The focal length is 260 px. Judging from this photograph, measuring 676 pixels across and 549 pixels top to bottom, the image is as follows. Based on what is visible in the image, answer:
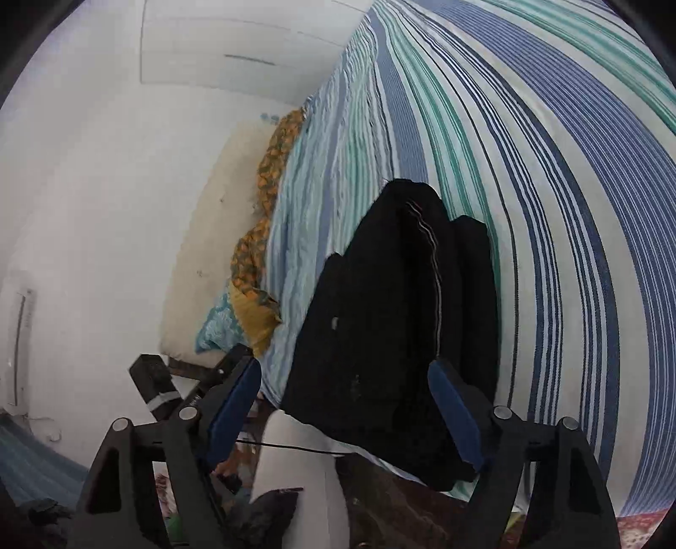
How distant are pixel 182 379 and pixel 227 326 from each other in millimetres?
487

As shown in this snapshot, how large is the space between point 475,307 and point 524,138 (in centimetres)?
13.1

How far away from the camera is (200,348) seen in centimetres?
104.6

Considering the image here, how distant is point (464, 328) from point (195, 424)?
0.476 feet

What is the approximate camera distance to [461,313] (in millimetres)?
146

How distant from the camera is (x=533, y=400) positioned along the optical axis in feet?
0.341

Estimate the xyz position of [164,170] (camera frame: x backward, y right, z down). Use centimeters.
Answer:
(-129.4, -116.8, -78.6)

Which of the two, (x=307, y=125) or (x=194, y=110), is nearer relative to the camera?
(x=307, y=125)

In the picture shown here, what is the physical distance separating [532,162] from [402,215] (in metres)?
0.105

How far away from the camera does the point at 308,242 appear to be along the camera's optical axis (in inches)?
25.91

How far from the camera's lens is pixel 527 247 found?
0.128 metres

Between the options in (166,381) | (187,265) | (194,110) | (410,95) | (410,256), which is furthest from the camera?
(194,110)

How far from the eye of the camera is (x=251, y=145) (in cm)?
144.0

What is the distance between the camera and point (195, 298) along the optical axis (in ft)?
3.633

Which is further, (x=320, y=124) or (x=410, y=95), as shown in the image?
(x=320, y=124)

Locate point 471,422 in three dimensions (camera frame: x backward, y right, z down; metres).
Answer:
(-0.069, 0.042, 0.043)

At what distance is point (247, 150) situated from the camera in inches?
55.74
